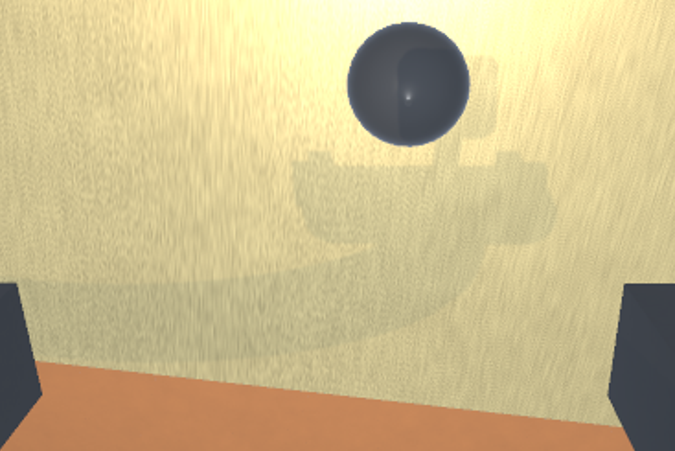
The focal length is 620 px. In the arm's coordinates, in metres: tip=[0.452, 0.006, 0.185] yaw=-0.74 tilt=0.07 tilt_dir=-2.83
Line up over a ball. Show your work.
Ball: pixel (409, 83)
Going straight down, the gripper lands at: (383, 31)
Error right in the image: about 0.015 m
Error up in the image: about -0.022 m
Image right, in the arm's axes = (cos(yaw), sin(yaw)) = (cos(-0.74), sin(-0.74)) = (0.738, -0.674)
Image up, in the arm's axes = (-sin(yaw), cos(yaw)) = (0.674, 0.738)
Move = error right * image right + error up * image up = 0.015 * (0.738, -0.674) + (-0.022) * (0.674, 0.738) = (-0.004, -0.026) m
Target = tip + move = (0.452, 0.006) + (-0.004, -0.026) = (0.448, -0.020) m
Length of the move = sqrt((-0.004)^2 + (-0.026)^2) = 0.026 m
Already lined up (within 0.02 m)? 0.026 >= 0.02, so no
